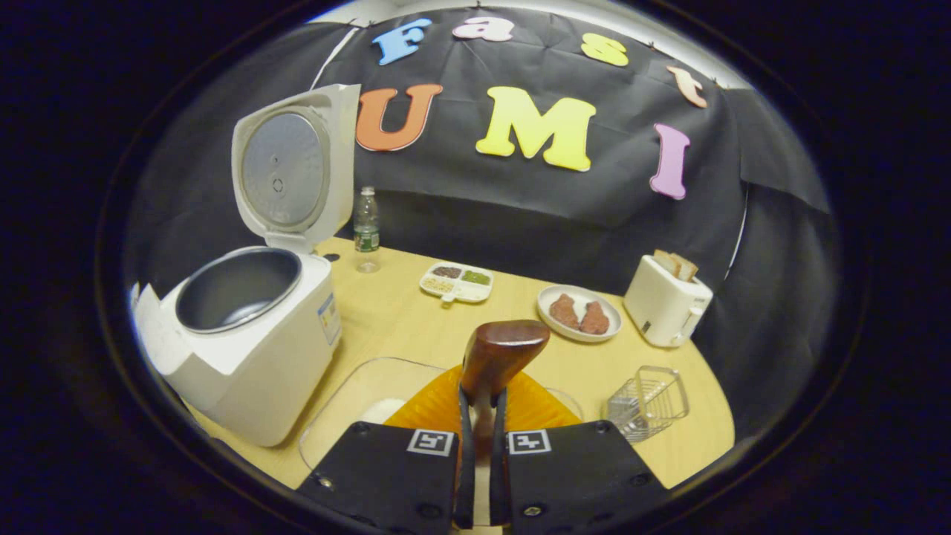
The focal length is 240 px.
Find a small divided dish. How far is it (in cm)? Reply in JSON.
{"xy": [454, 281], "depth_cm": 55.7}
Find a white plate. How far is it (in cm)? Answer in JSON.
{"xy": [582, 296], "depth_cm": 55.8}
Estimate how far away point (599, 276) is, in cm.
73.6
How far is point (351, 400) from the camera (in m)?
0.228
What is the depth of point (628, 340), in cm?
41.4
